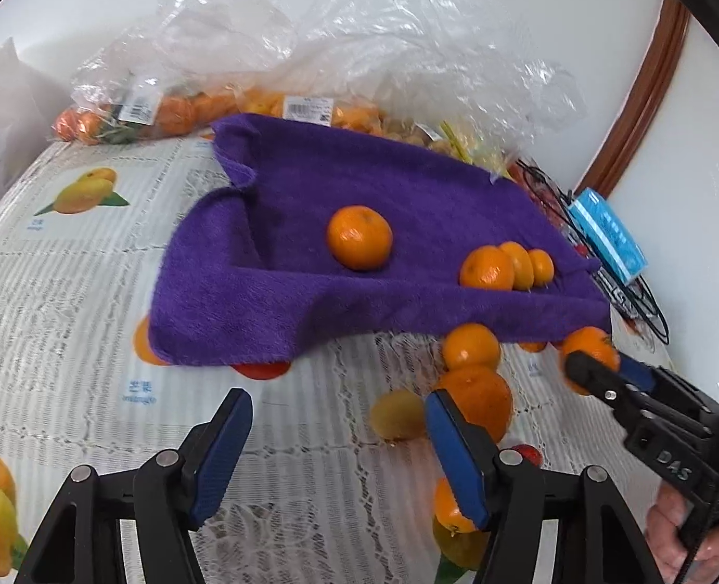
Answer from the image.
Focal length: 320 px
1. What depth does the camera see pixel (x=501, y=86) at in inches?
9.5 in
2. What is the depth value of pixel (x=97, y=208) in inches?
6.7 in
3. how far pixel (x=501, y=86) from pixel (x=73, y=233)
Answer in inches.
14.9 in
4. what depth is pixel (x=348, y=258) at
Answer in inches.
7.4 in
